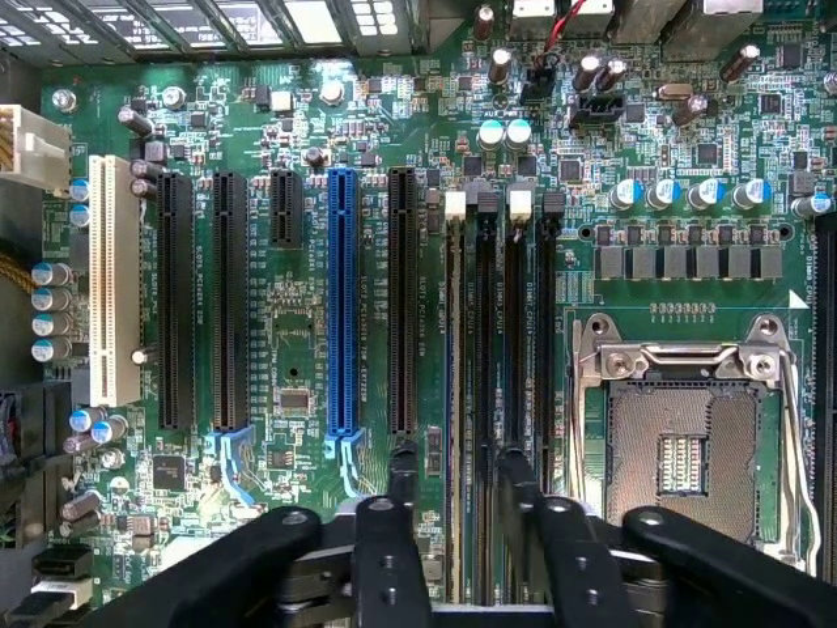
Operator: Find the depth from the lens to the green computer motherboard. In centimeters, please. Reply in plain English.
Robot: The green computer motherboard sits about 17.4cm away.
